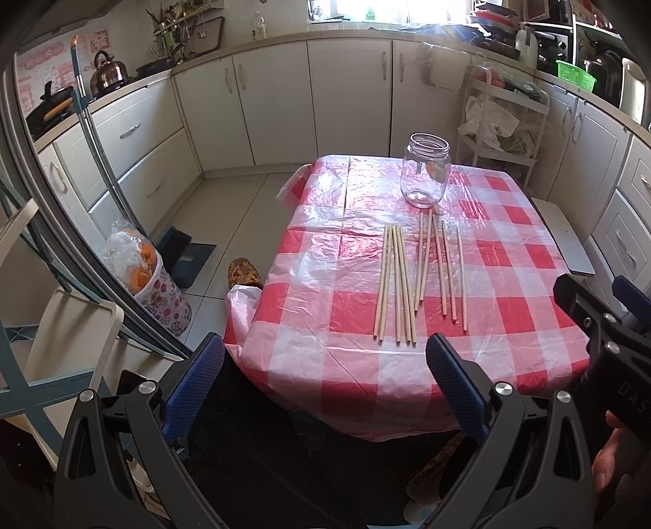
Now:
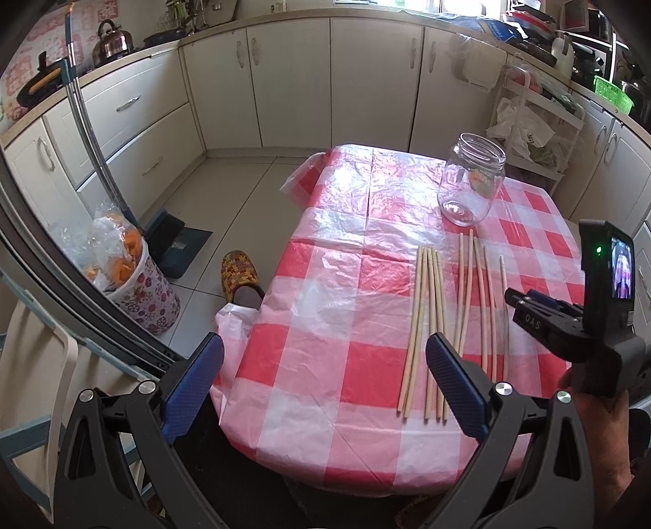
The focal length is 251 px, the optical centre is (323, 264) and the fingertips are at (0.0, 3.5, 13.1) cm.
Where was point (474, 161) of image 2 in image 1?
[423, 154]
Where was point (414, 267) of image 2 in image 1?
[382, 239]
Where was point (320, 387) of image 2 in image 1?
[314, 322]
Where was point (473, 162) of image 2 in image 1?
[422, 155]
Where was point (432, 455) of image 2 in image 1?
[407, 371]
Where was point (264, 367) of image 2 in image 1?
[273, 311]
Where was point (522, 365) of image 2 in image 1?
[480, 304]
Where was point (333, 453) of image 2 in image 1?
[326, 369]
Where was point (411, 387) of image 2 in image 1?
[383, 319]
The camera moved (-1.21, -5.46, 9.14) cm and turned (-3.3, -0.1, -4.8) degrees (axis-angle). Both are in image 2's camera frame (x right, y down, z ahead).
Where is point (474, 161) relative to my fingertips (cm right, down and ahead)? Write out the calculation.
In image 1: (423, 154)
Lens distortion: too large to triangulate
Estimated depth ≈ 24.3 cm
Right of the camera ≈ 18.1 cm
Down from the camera ≈ -12.4 cm
From the fingertips = (right, down, depth) - fingertips = (18.1, -12.4, 24.3) - (0.0, 3.5, 13.1) = (18.1, -15.9, 11.2) cm
Would the fingertips close on that exact spot? no
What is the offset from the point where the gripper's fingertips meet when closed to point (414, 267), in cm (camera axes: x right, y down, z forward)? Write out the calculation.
In image 1: (382, 239)
Lens distortion: small
Corrected for the turn = (382, 239) rotated by (3.3, 0.1, 4.8) degrees = (385, 229)
Shift in y = 229 - 267 = -38 px
Pixels from centre = 229 - 264 = -35 px
Depth = (focal length × move down - pixels from centre × move ahead) / shift = (251 × (-5.46) - (-35) × 9.14) / (-38) = (-1370.46 - (-319.9)) / (-38) = -1050.56 / (-38) = 27.6 cm
Right of the camera ≈ 10.5 cm
Down from the camera ≈ 0.3 cm
From the fingertips = (right, down, depth) - fingertips = (10.5, 0.3, 27.6) - (0.0, 3.5, 13.1) = (10.5, -3.2, 14.5) cm
Would the fingertips close on that exact spot? no
